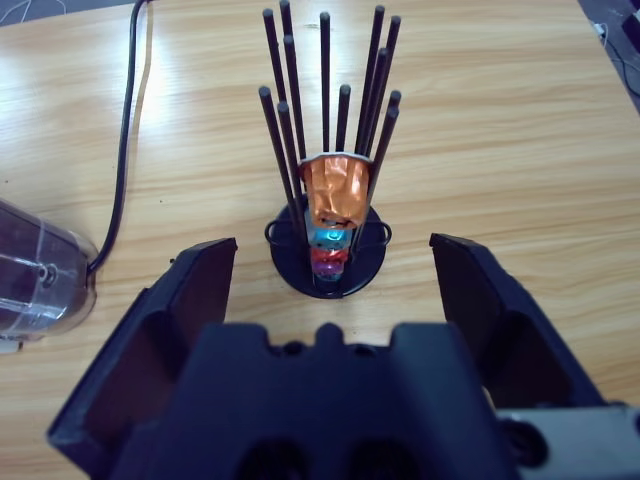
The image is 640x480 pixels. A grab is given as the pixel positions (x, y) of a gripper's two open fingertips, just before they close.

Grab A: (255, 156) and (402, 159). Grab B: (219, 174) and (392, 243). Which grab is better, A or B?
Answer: A

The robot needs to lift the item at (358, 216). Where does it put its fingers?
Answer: [[259, 187], [418, 147]]

